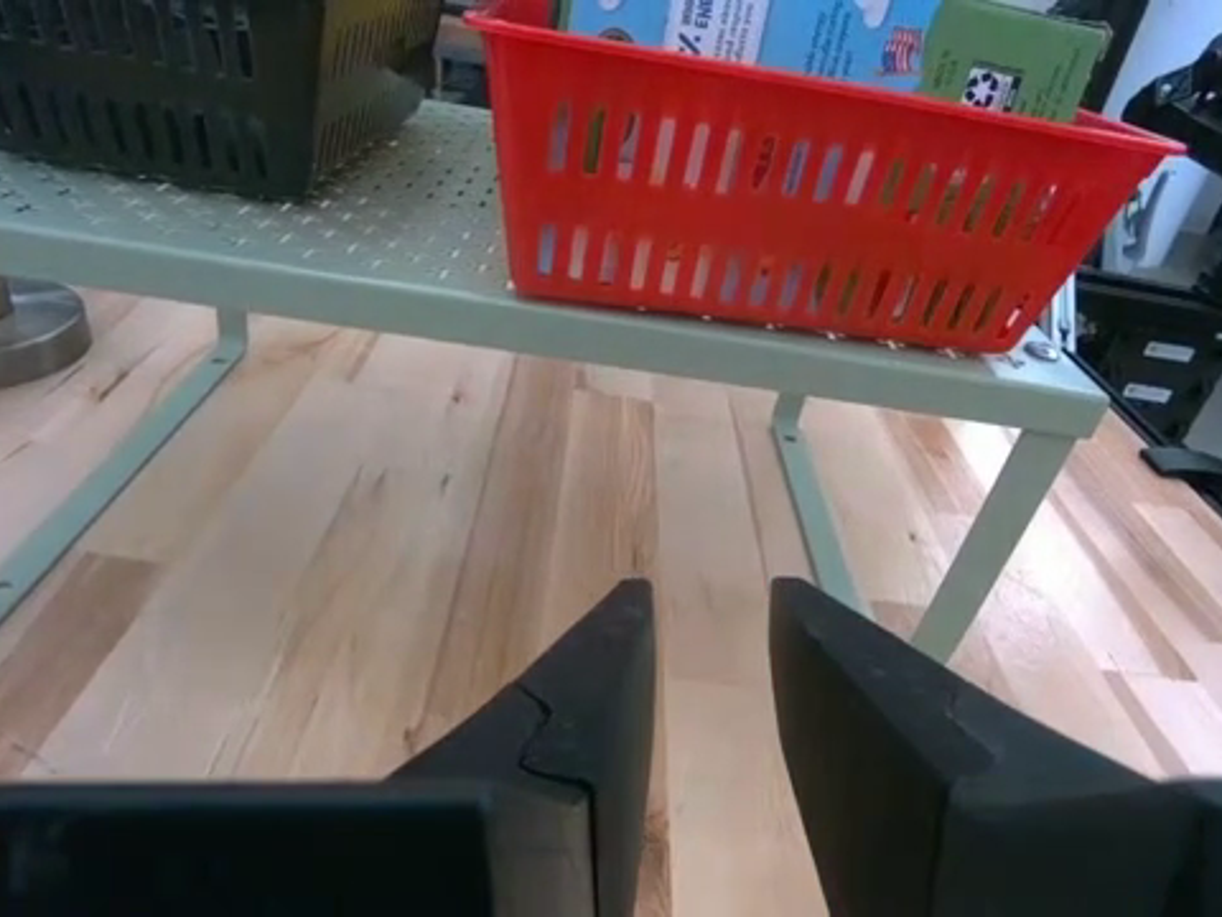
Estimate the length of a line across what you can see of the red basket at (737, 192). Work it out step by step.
Real size ≈ 13.4 cm
Opposite edges: (498, 140), (1080, 259)
Size in the image = √((1080 − 498)² + (259 − 140)²) = 594 px
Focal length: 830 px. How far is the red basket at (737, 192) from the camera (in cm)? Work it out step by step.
Distance from the camera = focal length × real size / size in the image = 830 × 13.4 / 594 = 18.7 cm
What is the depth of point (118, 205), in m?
0.20
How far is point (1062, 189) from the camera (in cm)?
17.8
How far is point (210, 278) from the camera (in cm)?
18.5
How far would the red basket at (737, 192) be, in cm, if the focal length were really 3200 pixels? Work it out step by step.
Distance from the camera = focal length × real size / size in the image = 3200 × 13.4 / 594 = 72.2 cm
